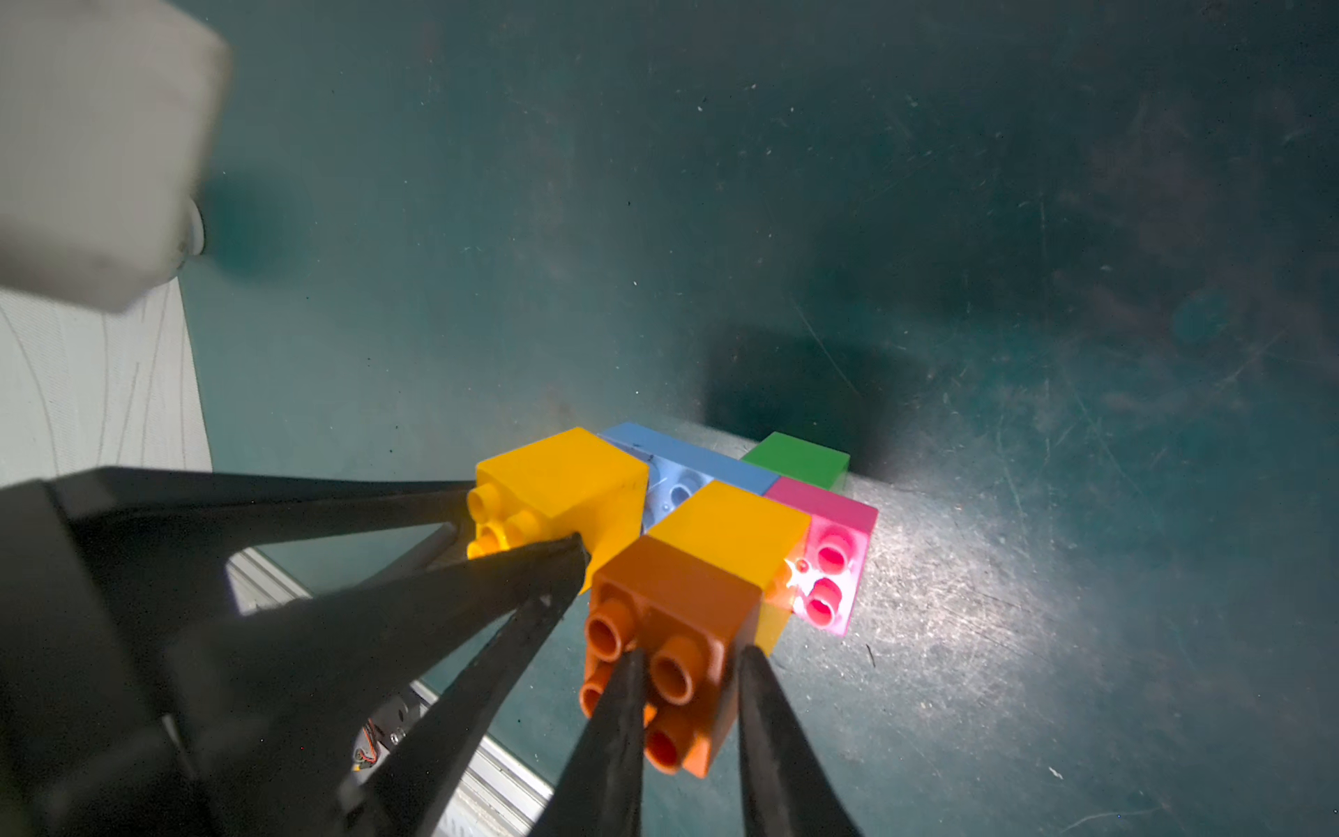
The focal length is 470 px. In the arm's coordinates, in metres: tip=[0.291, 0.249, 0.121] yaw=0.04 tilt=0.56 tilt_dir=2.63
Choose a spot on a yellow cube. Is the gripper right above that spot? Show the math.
Yellow cube: at (736, 530)
Where the gripper would land: (680, 680)
Error right in the picture: about 0.002 m
Error up in the picture: about 0.021 m
Picture right, in the arm's axes = (cos(yaw), sin(yaw)) = (cos(0.04), sin(0.04)) = (0.999, 0.040)
Picture up, in the arm's axes = (-sin(yaw), cos(yaw)) = (-0.040, 0.999)
Move = error right * picture right + error up * picture up = 0.002 * (0.999, 0.040) + 0.021 * (-0.040, 0.999) = (0.001, 0.021) m
New position = tip + move = (0.291, 0.249) + (0.001, 0.021) = (0.292, 0.270) m
Length of the move = sqrt(0.001^2 + 0.021^2) = 0.021 m
Lined up (within 0.02 m)? 0.021 >= 0.02, so no
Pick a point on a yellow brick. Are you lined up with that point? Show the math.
Yellow brick: at (565, 486)
Where the gripper would land: (680, 680)
Error right in the picture: about -0.045 m
Error up in the picture: about 0.025 m
Picture right, in the arm's axes = (cos(yaw), sin(yaw)) = (cos(0.04), sin(0.04)) = (0.999, 0.040)
Picture up, in the arm's axes = (-sin(yaw), cos(yaw)) = (-0.040, 0.999)
Move = error right * picture right + error up * picture up = -0.045 * (0.999, 0.040) + 0.025 * (-0.040, 0.999) = (-0.046, 0.023) m
New position = tip + move = (0.291, 0.249) + (-0.046, 0.023) = (0.245, 0.272) m
Length of the move = sqrt((-0.046)^2 + 0.023^2) = 0.051 m
Lined up (within 0.02 m)? 0.051 >= 0.02, so no
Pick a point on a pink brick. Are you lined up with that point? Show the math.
Pink brick: at (830, 570)
Where the gripper would land: (680, 680)
Error right in the picture: about 0.020 m
Error up in the picture: about 0.006 m
Picture right, in the arm's axes = (cos(yaw), sin(yaw)) = (cos(0.04), sin(0.04)) = (0.999, 0.040)
Picture up, in the arm's axes = (-sin(yaw), cos(yaw)) = (-0.040, 0.999)
Move = error right * picture right + error up * picture up = 0.020 * (0.999, 0.040) + 0.006 * (-0.040, 0.999) = (0.020, 0.007) m
New position = tip + move = (0.291, 0.249) + (0.020, 0.007) = (0.311, 0.256) m
Length of the move = sqrt(0.020^2 + 0.007^2) = 0.021 m
Lined up (within 0.02 m)? 0.021 >= 0.02, so no
